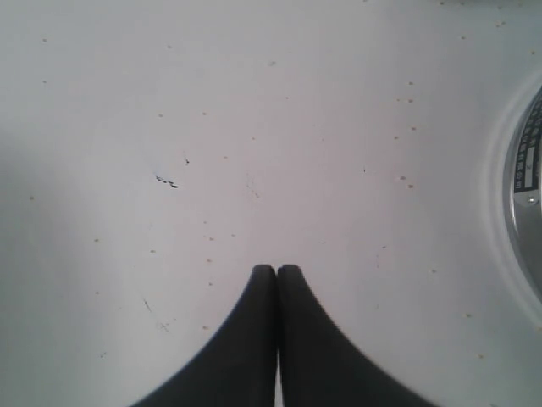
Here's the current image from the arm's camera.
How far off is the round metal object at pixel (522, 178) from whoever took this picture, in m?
0.215 metres, roughly.
